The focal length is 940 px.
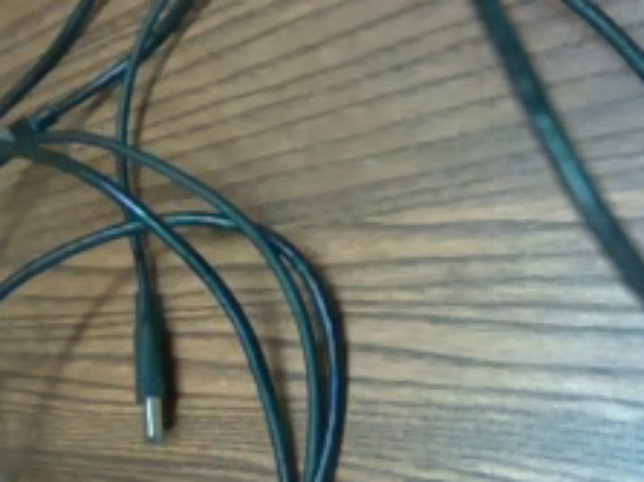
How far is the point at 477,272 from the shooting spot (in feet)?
0.855

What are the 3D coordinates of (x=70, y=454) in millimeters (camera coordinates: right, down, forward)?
(-88, 75, 317)

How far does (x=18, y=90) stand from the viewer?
0.365 metres

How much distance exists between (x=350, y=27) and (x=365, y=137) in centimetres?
3.6

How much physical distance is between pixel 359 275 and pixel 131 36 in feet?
0.443

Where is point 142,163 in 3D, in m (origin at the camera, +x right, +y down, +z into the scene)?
(-0.060, -0.026, 0.314)

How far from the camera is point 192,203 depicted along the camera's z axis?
31.3 centimetres

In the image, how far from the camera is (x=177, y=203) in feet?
1.038

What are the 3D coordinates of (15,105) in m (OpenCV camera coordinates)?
(-0.123, -0.056, 0.370)

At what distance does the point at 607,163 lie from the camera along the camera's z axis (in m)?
0.251

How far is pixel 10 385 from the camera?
339 millimetres

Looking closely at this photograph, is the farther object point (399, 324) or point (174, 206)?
point (174, 206)

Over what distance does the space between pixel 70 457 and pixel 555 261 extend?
17.3 centimetres

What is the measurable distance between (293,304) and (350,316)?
0.017m

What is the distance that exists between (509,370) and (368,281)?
1.86 inches

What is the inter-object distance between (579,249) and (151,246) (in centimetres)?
13.8

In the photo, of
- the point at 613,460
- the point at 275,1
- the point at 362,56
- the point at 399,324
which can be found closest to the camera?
the point at 613,460

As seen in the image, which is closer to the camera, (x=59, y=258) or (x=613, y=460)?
(x=613, y=460)

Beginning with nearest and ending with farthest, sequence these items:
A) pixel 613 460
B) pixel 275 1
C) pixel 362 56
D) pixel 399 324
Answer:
pixel 613 460, pixel 399 324, pixel 362 56, pixel 275 1

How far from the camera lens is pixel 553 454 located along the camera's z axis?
241mm

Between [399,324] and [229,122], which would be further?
[229,122]

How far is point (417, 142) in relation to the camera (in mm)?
278

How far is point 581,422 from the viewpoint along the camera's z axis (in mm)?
239
